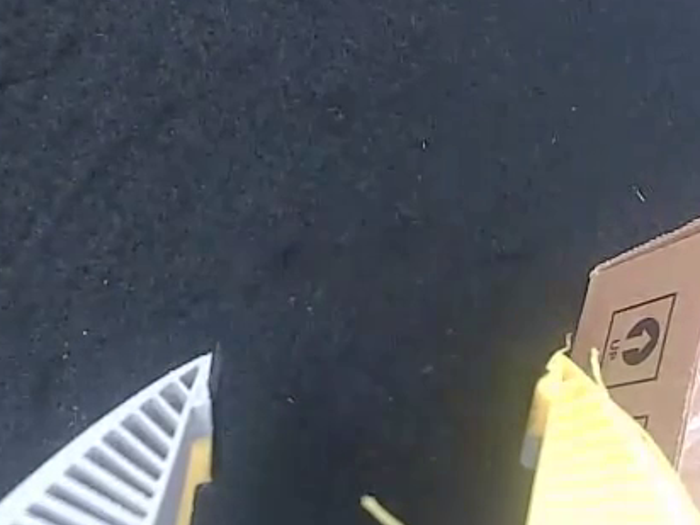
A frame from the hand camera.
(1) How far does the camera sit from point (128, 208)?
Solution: 18.3 cm or so.
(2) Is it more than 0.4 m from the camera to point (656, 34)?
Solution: no
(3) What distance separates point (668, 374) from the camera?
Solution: Its depth is about 16.6 cm.
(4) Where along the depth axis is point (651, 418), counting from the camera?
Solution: I'd estimate 16.4 cm.
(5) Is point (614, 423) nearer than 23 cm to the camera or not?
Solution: yes
